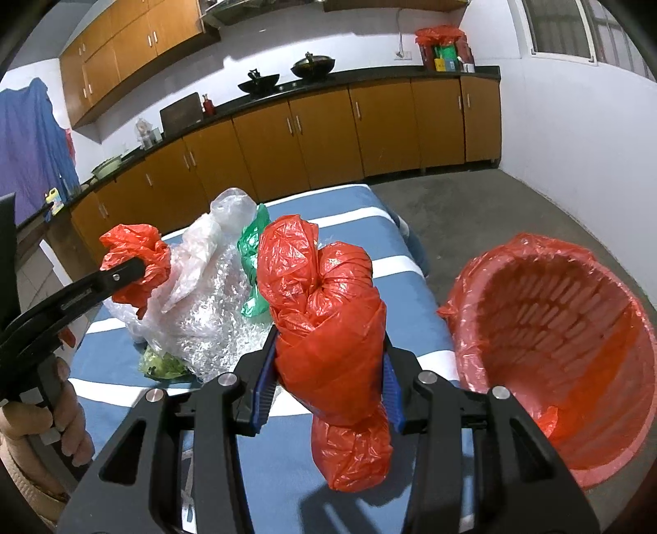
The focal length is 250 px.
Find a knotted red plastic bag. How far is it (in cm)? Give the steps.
Position in the image: (327, 308)
Edges: (275, 363), (383, 339)
Size in pixels = sqrt((383 - 275)^2 + (363 - 339)^2) = 111 px
Real size ≈ 4.5 cm
Depth = focal length * real size / size in pixels = 250 * 4.5 / 111 = 10.1 cm
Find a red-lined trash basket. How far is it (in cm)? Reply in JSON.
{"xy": [541, 321], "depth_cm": 24.2}
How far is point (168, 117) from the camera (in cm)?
156.2
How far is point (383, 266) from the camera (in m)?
0.27
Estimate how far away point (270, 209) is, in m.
0.46
